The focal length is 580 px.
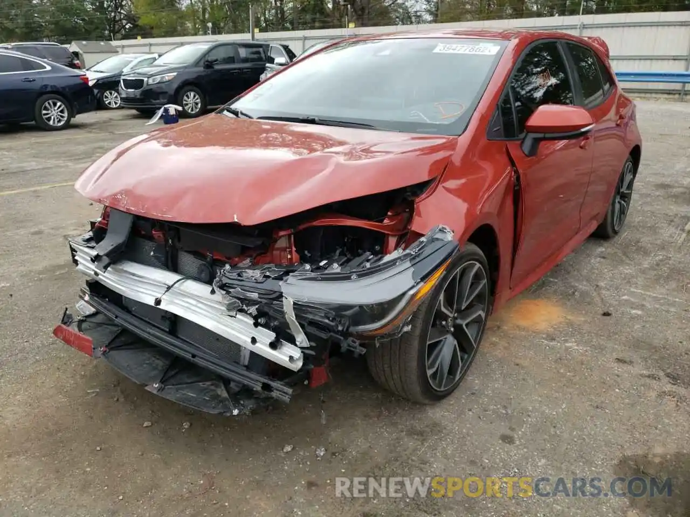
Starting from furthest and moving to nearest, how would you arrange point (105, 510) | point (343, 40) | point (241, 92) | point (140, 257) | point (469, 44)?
point (241, 92) > point (343, 40) > point (469, 44) > point (140, 257) > point (105, 510)

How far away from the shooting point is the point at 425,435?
8.48 feet

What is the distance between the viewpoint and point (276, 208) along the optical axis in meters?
2.15

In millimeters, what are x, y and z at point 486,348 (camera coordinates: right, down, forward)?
(805, 511, 3318)

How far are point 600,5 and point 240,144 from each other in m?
26.6

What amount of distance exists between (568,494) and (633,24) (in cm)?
2135

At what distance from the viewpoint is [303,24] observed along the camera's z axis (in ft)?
113

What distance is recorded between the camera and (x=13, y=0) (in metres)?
46.5

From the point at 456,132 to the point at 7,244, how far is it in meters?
3.98

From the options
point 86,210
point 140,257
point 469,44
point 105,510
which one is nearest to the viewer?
point 105,510

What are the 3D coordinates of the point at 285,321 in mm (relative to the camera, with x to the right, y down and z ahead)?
(-216, 230, 2119)

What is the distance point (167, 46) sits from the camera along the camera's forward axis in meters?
28.7

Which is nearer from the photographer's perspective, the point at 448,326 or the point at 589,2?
the point at 448,326

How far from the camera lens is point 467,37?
133 inches

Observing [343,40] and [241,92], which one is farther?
[241,92]

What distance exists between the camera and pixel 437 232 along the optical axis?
2314mm

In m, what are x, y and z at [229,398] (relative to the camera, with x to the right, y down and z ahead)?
(-0.46, 0.55, 2.30)

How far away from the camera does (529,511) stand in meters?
2.18

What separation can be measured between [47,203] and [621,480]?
19.0ft

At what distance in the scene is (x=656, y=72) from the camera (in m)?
17.3

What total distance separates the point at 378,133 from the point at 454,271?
0.77 m

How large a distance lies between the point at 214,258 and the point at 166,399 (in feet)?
2.74

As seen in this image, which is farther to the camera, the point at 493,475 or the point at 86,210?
the point at 86,210
